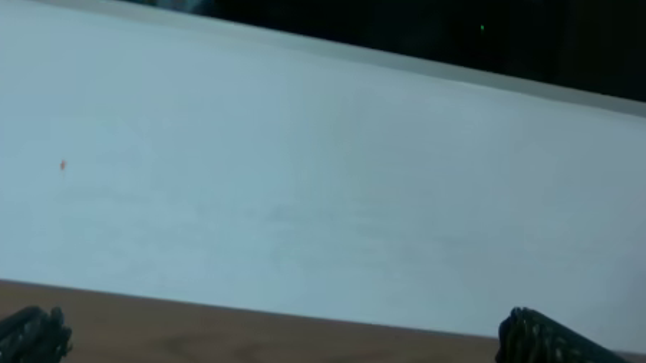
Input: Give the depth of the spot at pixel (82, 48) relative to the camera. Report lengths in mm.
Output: Its depth is about 537 millimeters.
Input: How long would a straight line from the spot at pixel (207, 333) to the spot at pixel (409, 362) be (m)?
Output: That's roughly 0.262 meters.
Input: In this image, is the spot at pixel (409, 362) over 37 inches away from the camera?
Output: no
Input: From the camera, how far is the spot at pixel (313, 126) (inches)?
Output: Looks like 23.8 inches.
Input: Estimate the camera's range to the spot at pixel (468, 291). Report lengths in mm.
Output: Maybe 706 millimeters.
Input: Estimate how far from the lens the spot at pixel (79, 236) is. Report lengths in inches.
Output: It's roughly 23.1 inches from the lens.
